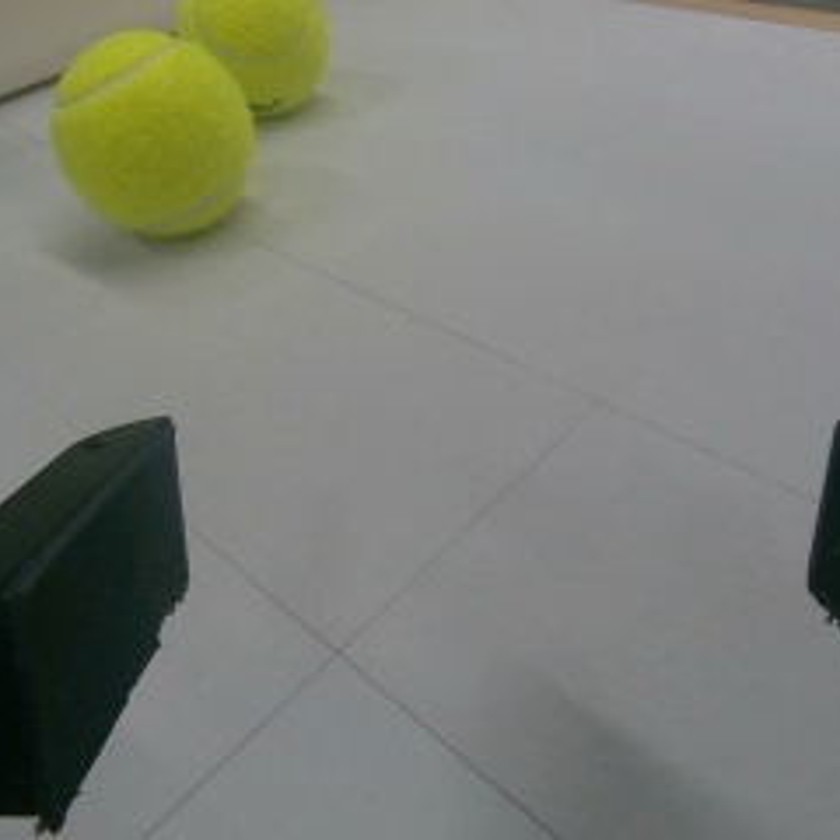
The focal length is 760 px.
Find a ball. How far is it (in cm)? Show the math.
Position in the image: (152, 117)
Endpoints: (85, 201), (219, 67)
Span in the image = √((219 - 85)² + (201 - 67)²) = 190 px
Actual span ≈ 6.2 cm
Depth = focal length × actual span / span in the image = 760 × 6.2 / 190 = 24.8 cm
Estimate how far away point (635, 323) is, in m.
0.219
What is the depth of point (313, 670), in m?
0.148
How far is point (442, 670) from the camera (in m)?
0.146
